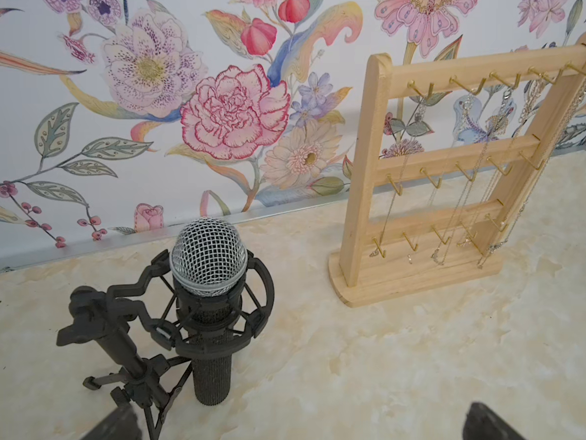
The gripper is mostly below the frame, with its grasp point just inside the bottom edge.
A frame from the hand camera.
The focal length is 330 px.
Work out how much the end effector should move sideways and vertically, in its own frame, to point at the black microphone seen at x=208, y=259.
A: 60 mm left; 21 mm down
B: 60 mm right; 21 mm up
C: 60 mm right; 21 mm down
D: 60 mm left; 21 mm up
A: 60 mm left; 21 mm down
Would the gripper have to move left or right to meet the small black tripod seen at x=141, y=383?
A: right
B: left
B: left
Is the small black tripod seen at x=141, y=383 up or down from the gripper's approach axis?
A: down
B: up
A: down
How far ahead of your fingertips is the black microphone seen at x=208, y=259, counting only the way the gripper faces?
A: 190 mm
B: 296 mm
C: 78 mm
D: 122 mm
D: 122 mm
